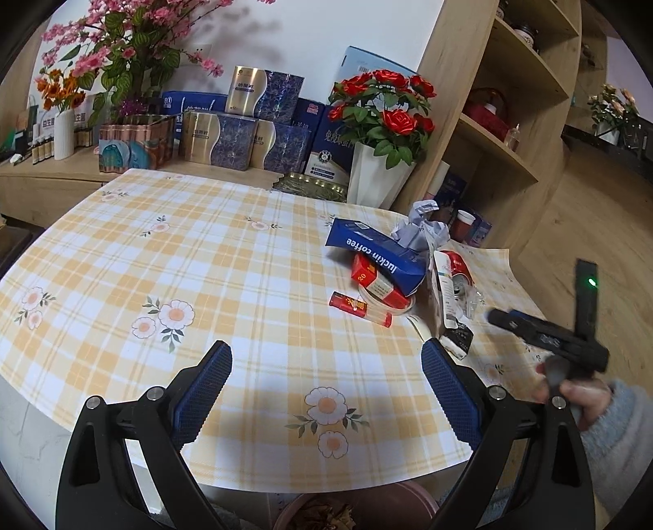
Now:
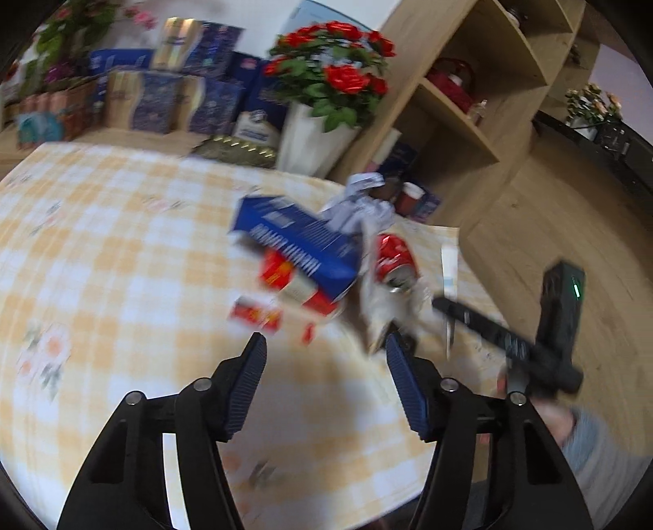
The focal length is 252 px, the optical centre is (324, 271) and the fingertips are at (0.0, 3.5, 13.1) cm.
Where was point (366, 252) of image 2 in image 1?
[430, 263]
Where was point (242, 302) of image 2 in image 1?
[336, 295]
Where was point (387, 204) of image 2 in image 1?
[444, 224]
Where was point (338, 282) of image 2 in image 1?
[412, 278]
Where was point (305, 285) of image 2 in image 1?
[385, 283]
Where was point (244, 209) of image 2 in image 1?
[336, 227]
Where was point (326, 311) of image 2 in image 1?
[401, 305]
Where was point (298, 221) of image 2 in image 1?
[377, 238]
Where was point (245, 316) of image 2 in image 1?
[339, 305]
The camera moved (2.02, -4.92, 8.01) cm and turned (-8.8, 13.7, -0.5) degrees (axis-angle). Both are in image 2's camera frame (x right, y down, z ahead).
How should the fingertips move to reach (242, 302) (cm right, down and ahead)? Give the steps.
Same point in image 1: (336, 295)
Lens distortion: small
Corrected for the turn = (336, 295) rotated by (8.8, -13.7, 0.5) degrees = (275, 256)
Shift in y = 256 - 302 = -46 px
Pixels from centre = 256 - 271 = -15 px
Depth = (focal length * move down - pixels from centre * move ahead) / shift = (252 * (-4.92) - (-15) * 8.01) / (-46) = (-1239.84 - (-120.15)) / (-46) = -1119.69 / (-46) = 24.3 cm
Right of the camera ~ -8.3 cm
Down from the camera ~ 3.1 cm
From the fingertips = (right, down, depth) - fingertips = (-8.3, 3.1, 24.3) - (0.0, 3.5, 13.1) = (-8.3, -0.4, 11.2) cm
Between the fingers? no
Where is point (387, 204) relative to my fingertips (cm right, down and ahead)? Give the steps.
Same point in image 1: (444, 224)
Lens distortion: too large to triangulate
Estimated depth ~ 32.7 cm
Right of the camera ~ 8.5 cm
Down from the camera ~ -9.0 cm
From the fingertips = (right, down, depth) - fingertips = (8.5, -9.0, 32.7) - (0.0, 3.5, 13.1) = (8.5, -12.5, 19.6) cm
Between the fingers? no
